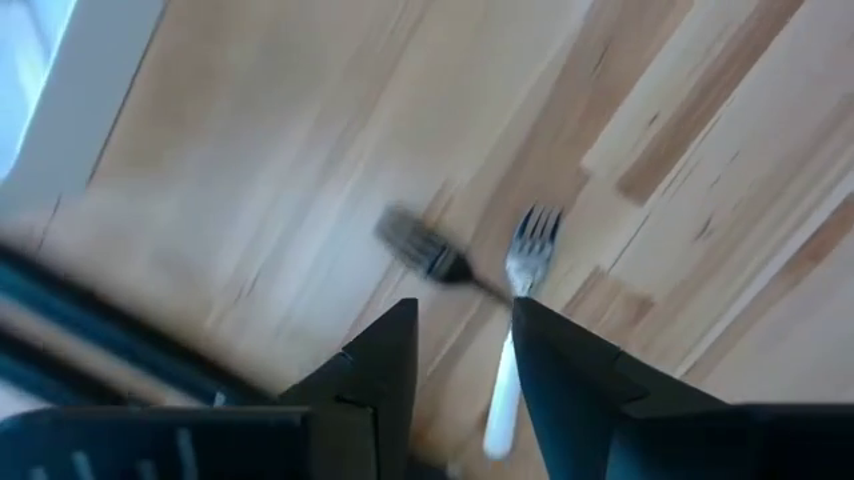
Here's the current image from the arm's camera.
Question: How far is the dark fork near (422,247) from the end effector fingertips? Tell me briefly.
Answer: Close to 0.139 m.

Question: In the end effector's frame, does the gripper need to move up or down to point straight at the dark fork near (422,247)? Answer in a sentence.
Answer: The gripper should go down.

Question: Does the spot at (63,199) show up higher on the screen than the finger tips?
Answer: Yes.

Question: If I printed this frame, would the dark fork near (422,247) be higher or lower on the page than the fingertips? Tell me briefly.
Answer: In the frame, the dark fork near (422,247) appears higher than the fingertips.

